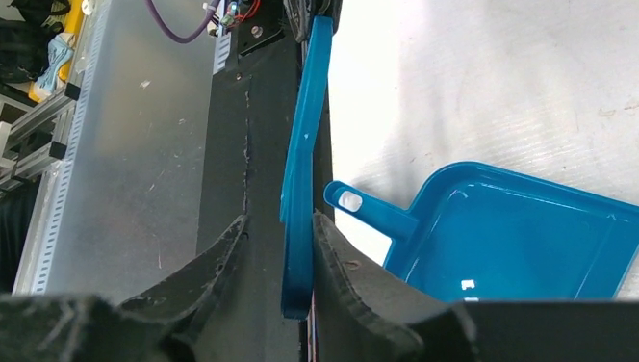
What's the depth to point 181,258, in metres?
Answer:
About 0.429 m.
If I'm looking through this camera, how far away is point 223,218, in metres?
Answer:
0.411 m.
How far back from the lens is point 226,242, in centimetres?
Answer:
Somewhere near 11.1 cm.
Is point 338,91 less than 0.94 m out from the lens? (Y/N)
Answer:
Y
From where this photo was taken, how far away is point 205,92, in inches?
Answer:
Maybe 19.7 in.
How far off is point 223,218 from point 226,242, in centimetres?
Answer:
Roughly 30.9 cm in a straight line.
